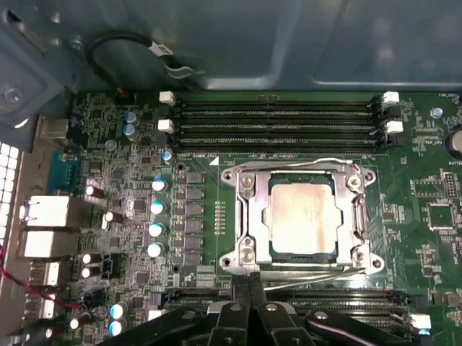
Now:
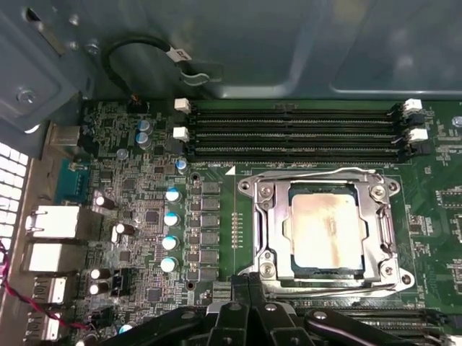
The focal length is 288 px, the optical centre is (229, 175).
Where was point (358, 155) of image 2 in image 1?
[337, 146]
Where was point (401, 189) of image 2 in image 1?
[377, 179]
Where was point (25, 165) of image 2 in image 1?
[16, 158]
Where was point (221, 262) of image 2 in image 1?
[205, 248]
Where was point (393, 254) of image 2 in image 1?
[365, 241]
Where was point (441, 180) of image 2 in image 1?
[416, 170]
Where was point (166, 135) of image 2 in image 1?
[152, 126]
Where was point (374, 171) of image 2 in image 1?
[351, 161]
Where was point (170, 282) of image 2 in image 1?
[157, 266]
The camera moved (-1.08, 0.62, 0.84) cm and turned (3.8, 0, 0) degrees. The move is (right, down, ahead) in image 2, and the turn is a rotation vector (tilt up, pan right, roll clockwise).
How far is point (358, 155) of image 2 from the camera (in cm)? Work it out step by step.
Same point in image 1: (337, 146)
Lens distortion: small
With the camera's turn undone = (337, 146) rotated by (-3.8, 0, 0) degrees = (337, 165)
Disparity in x = 337 - 358 = -21 px
Pixels from centre = 337 - 229 = 108 px
Depth = (focal length * move right - pixels from centre * move ahead) / disparity = (288 * (-1.08) - 108 * 0.84) / (-21) = (-311.04 - 90.72) / (-21) = -401.76 / (-21) = 19.1 cm
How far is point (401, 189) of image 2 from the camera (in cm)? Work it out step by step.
Same point in image 1: (377, 179)
Lens distortion: small
With the camera's turn undone = (377, 179) rotated by (-3.8, 0, 0) degrees = (377, 198)
Disparity in x = 377 - 401 = -24 px
Pixels from centre = 377 - 229 = 148 px
Depth = (focal length * move right - pixels from centre * move ahead) / disparity = (288 * (-1.08) - 148 * 0.84) / (-24) = (-311.04 - 124.32) / (-24) = -435.36 / (-24) = 18.1 cm
